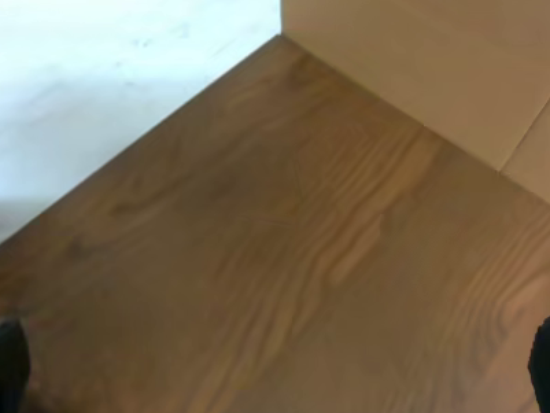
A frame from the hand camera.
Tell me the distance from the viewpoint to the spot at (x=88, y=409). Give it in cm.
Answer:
Estimated at 48.5 centimetres.
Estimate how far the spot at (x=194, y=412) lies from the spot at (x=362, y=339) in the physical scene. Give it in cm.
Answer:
They're about 19.8 centimetres apart.
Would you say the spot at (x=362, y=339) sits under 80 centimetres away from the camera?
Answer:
yes
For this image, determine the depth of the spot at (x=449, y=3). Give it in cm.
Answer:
The camera is 47.4 centimetres from the spot at (x=449, y=3).
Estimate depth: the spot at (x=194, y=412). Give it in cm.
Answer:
47.8 centimetres, roughly.
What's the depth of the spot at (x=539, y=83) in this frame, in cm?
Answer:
Somewhere near 46.3 centimetres.
